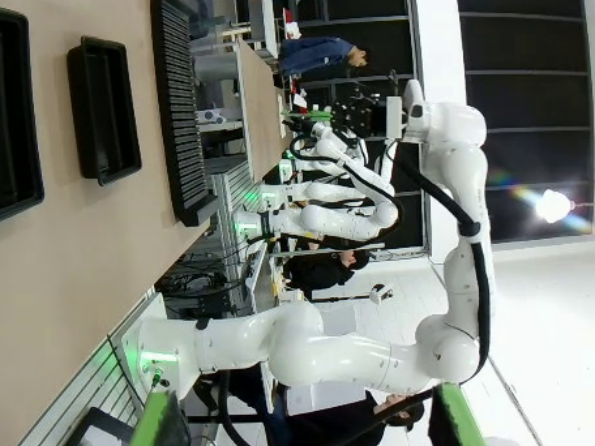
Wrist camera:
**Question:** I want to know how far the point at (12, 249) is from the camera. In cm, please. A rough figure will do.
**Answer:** 40 cm

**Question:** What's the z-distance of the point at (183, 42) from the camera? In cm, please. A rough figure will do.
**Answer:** 94 cm

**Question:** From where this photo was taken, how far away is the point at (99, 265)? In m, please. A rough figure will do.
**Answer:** 0.58 m

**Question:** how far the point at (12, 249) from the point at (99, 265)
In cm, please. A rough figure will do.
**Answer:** 19 cm

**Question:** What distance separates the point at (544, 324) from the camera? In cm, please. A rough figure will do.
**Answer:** 411 cm

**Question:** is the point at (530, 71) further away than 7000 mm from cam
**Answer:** no

